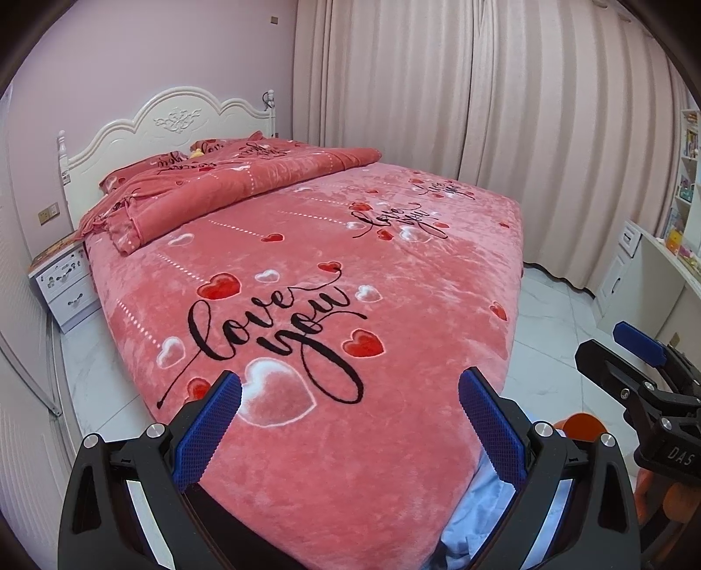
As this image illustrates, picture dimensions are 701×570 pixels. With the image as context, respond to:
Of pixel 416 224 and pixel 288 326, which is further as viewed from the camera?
pixel 416 224

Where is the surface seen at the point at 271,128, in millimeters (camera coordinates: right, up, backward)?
(-721, 1634, -2084)

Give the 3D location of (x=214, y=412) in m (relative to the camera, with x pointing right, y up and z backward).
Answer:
(-0.049, -0.040, -0.084)

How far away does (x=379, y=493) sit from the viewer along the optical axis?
22.0 centimetres

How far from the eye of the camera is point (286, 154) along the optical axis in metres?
1.319

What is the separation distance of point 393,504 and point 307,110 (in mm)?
2688

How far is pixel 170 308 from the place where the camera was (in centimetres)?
42.6

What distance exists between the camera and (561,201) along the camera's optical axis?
52.54 inches

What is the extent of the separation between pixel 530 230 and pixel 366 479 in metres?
2.013

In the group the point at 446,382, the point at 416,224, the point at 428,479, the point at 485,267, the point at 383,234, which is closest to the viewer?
the point at 428,479

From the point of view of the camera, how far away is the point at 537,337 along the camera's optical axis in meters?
1.139

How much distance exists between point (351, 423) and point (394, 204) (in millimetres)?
840

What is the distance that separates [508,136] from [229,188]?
67.77 inches

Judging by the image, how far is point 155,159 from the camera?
1312 millimetres

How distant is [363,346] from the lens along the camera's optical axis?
0.384m

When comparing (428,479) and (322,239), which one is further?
(322,239)

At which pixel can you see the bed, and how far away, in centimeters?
(306, 272), 53.6 centimeters

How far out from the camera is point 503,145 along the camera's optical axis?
137.6 cm
